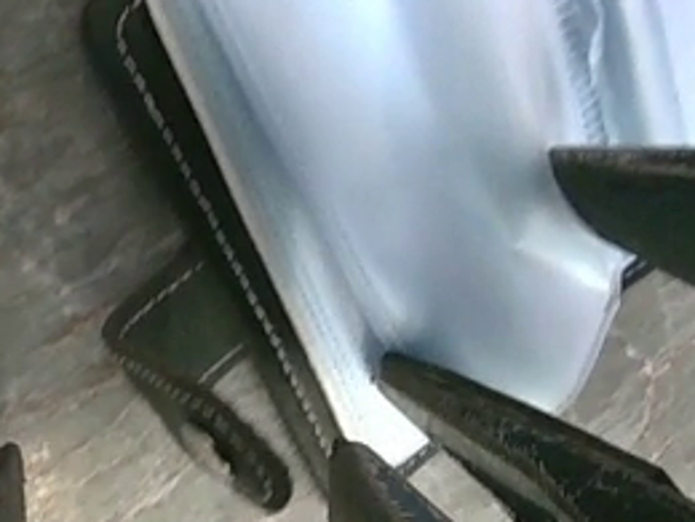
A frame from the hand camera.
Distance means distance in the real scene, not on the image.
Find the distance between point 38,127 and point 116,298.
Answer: Approximately 28 mm
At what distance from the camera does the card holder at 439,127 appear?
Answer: Approximately 174 mm
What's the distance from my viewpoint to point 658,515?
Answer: Approximately 128 mm
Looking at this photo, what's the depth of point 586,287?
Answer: Approximately 203 mm
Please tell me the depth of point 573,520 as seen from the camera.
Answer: Approximately 134 mm
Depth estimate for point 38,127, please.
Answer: Approximately 143 mm
